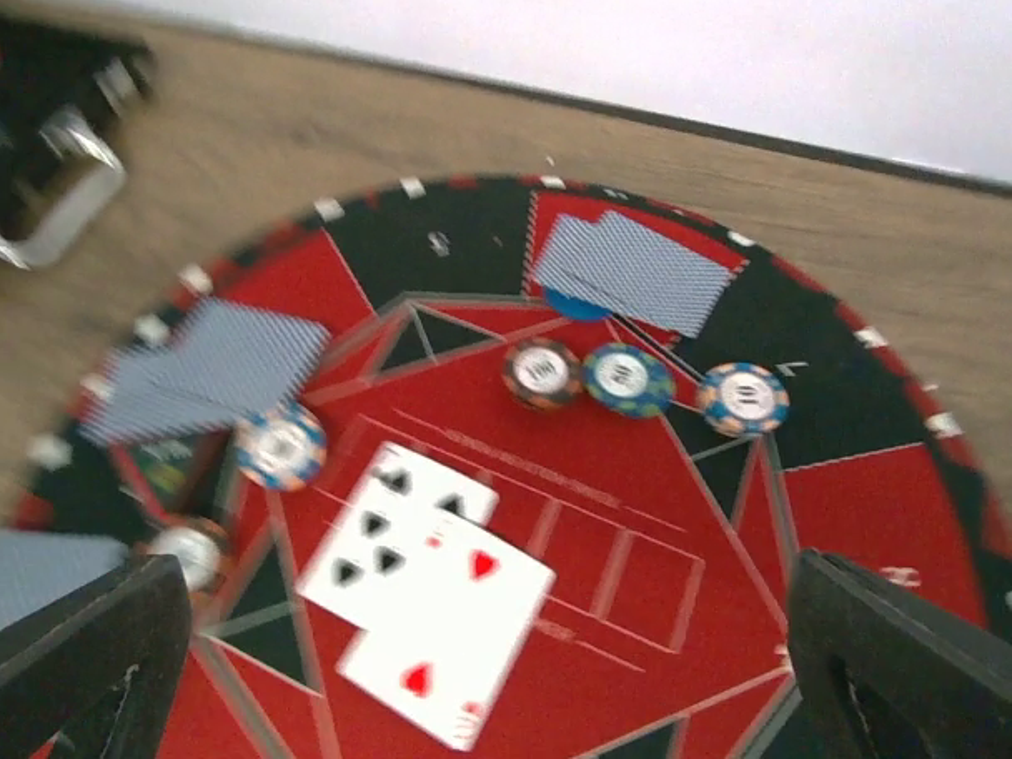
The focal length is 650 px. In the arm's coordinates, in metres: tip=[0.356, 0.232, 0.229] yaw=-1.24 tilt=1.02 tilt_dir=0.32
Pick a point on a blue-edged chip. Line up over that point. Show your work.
Blue-edged chip: at (630, 380)
Going straight down, the gripper lands at: (482, 717)
Error right in the picture ~ 0.079 m
Error up in the picture ~ 0.158 m
Picture right, in the arm's axes = (cos(yaw), sin(yaw)) = (cos(-1.24), sin(-1.24)) = (0.325, -0.946)
Picture up, in the arm's axes = (-sin(yaw), cos(yaw)) = (0.946, 0.325)
Move = error right * picture right + error up * picture up = 0.079 * (0.325, -0.946) + 0.158 * (0.946, 0.325) = (0.175, -0.023) m
Target = tip + move = (0.356, 0.232) + (0.175, -0.023) = (0.531, 0.209) m
Distance to move = sqrt(0.175**2 + (-0.023)**2) = 0.177 m
Lined up to begin with (within 0.02 m)? 0.177 >= 0.02, so no
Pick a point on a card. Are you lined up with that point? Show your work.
Card: at (436, 666)
Going straight down, the gripper lands at: (482, 717)
Error right in the picture ~ -0.020 m
Error up in the picture ~ 0.019 m
Picture right, in the arm's axes = (cos(yaw), sin(yaw)) = (cos(-1.24), sin(-1.24)) = (0.325, -0.946)
Picture up, in the arm's axes = (-sin(yaw), cos(yaw)) = (0.946, 0.325)
Move = error right * picture right + error up * picture up = -0.020 * (0.325, -0.946) + 0.019 * (0.946, 0.325) = (0.011, 0.025) m
Target = tip + move = (0.356, 0.232) + (0.011, 0.025) = (0.367, 0.257) m
Distance to move = sqrt(0.011**2 + 0.025**2) = 0.027 m
Lined up (within 0.02 m)? 0.027 >= 0.02, so no
